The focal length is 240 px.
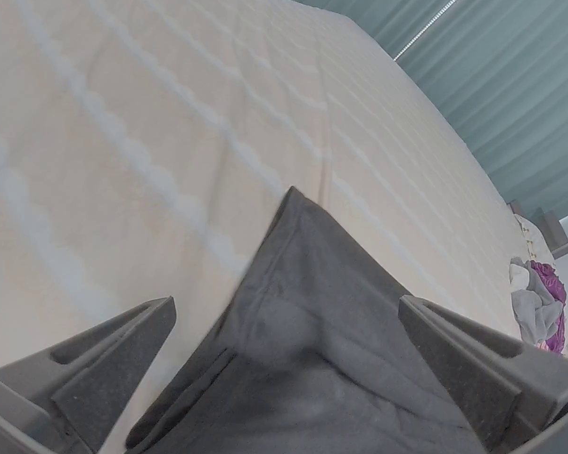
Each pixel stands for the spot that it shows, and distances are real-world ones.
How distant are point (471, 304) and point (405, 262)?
7.54 inches

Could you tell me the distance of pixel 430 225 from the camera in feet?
1.146

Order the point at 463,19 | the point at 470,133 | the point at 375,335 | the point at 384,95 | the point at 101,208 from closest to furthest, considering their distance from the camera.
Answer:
the point at 101,208, the point at 375,335, the point at 384,95, the point at 463,19, the point at 470,133

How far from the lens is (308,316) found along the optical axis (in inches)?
6.65

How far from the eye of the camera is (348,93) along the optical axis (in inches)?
15.17

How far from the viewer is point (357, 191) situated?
0.273 meters

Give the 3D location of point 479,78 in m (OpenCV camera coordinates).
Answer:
(1.174, -0.834, 1.024)

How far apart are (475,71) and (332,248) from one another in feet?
5.343

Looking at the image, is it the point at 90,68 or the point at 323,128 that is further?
the point at 323,128

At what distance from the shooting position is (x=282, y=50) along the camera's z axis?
13.01 inches

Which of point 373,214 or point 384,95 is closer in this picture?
point 373,214

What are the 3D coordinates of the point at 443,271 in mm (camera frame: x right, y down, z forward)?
(230, 72, 318)

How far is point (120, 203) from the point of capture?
0.131 m

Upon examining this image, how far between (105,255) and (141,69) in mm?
169

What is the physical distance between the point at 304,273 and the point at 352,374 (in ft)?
0.274

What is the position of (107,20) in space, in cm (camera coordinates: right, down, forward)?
(-19.1, -20.8, 16.4)

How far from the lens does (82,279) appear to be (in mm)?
107

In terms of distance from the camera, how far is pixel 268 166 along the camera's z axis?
0.695 feet

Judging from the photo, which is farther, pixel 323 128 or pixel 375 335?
pixel 323 128

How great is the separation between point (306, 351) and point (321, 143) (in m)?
0.213

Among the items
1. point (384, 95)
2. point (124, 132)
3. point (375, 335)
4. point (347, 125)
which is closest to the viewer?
point (124, 132)

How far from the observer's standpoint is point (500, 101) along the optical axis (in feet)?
3.389

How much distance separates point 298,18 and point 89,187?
619mm
